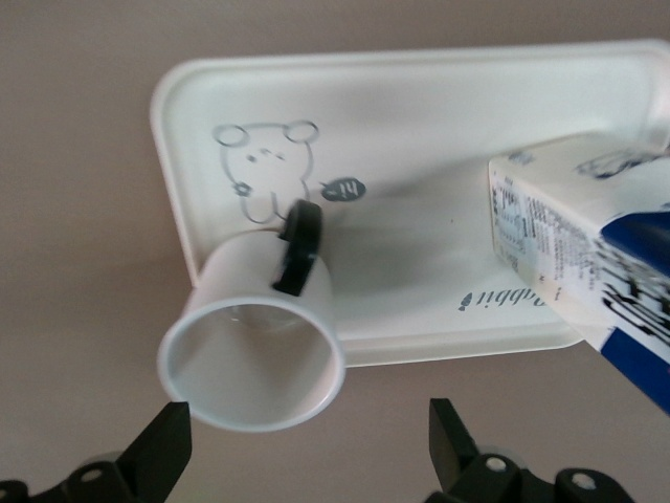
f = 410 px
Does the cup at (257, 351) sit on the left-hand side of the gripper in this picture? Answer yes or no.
yes
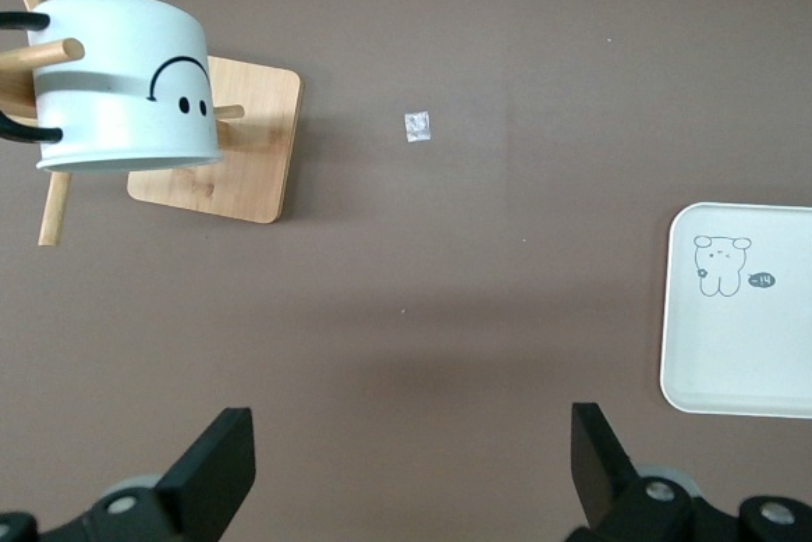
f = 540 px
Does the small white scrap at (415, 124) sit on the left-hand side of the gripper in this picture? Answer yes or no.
yes
